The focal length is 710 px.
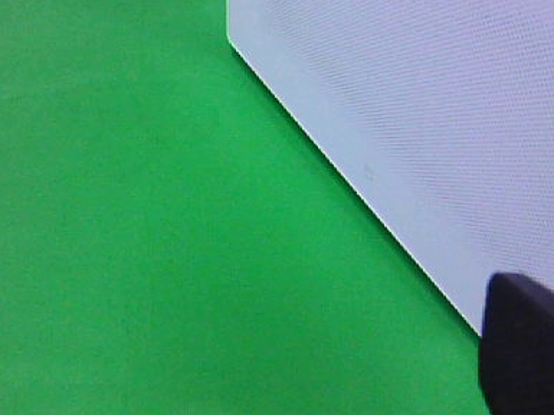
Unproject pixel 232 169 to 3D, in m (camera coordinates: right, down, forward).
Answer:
(-0.028, -0.023, 0.437)

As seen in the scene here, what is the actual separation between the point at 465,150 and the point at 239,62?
0.750ft

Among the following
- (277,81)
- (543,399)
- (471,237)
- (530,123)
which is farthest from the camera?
(277,81)

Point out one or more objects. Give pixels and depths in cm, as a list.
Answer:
- white microwave door (471, 61): 27.4 cm

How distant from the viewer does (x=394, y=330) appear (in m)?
0.379

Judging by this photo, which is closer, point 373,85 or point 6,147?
point 373,85

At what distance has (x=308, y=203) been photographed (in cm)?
42.4

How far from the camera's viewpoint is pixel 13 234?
0.406 m

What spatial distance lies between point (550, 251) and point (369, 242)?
13.3cm

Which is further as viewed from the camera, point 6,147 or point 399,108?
point 6,147

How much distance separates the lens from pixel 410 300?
390mm

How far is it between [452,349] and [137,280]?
0.169 meters

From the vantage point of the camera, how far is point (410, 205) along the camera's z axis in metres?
0.366

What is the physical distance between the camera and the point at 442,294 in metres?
0.392

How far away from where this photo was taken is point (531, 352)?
108mm

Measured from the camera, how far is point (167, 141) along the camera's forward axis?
17.65 inches

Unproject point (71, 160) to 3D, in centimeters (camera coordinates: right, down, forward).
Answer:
(-12.9, -2.9, 43.8)

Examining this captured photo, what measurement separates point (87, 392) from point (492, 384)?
0.273 meters
